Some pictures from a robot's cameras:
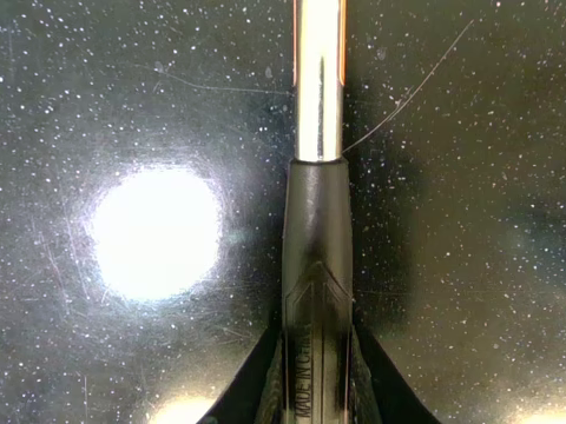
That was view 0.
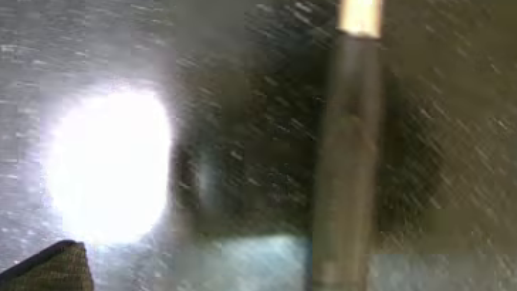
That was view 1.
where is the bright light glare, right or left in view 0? Left
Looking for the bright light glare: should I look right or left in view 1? Left
